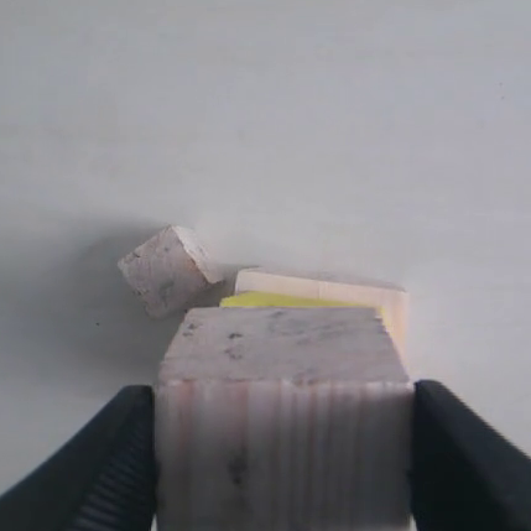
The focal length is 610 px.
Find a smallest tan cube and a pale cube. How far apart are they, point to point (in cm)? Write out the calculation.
Smallest tan cube: at (166, 269), depth ≈ 33.4 cm
Pale cube: at (350, 292), depth ≈ 27.5 cm
Offset in the image plane ≈ 9.4 cm
Depth offset = 33.4 - 27.5 = 5.9 cm
Total distance = √(offset in the image plane² + depth offset²) = √(9.4² + 5.9²) = 11.1 cm
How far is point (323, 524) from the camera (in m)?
0.07
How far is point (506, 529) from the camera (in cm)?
7.2
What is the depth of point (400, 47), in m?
0.35
